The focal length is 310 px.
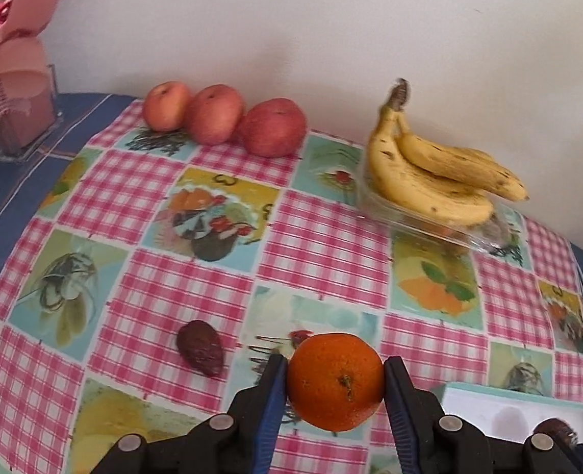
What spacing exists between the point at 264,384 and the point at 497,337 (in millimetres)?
288

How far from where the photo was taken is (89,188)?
12.04 inches

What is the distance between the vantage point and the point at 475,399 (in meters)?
0.224

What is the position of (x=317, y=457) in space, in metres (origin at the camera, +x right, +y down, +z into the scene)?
(0.015, 0.163, 0.191)

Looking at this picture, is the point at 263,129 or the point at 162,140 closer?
the point at 263,129

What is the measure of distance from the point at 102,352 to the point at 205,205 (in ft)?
0.562

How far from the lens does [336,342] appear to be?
10.5cm

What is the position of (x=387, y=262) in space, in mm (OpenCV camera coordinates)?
(96, 25, 302)

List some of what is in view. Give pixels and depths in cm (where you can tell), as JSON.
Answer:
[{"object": "round orange tangerine", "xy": [335, 382], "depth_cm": 9.6}, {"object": "clear plastic box", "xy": [408, 223]}]

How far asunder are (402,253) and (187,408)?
0.826 feet

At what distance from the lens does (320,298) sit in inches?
10.55

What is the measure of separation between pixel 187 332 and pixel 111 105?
0.411 metres

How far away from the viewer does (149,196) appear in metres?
0.307

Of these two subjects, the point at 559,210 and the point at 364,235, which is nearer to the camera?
the point at 364,235

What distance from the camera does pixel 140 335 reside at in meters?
0.228

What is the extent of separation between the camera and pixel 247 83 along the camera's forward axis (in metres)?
0.394

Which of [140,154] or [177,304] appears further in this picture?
[140,154]

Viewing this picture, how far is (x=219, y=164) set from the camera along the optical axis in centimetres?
35.6
